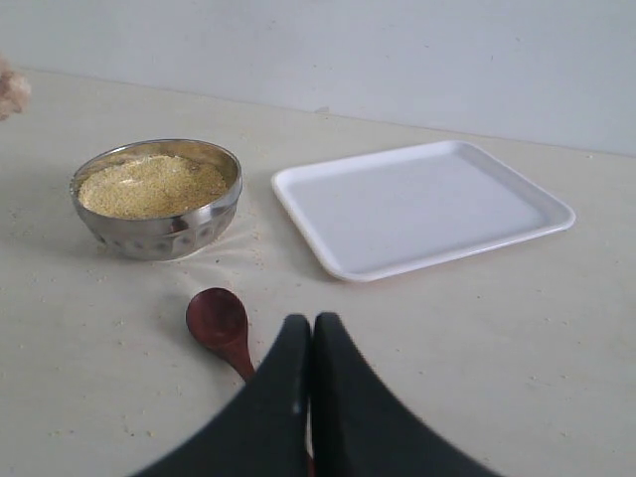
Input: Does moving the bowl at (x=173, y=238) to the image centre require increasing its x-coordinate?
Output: yes
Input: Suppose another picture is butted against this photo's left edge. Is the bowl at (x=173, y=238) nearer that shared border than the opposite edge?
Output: yes
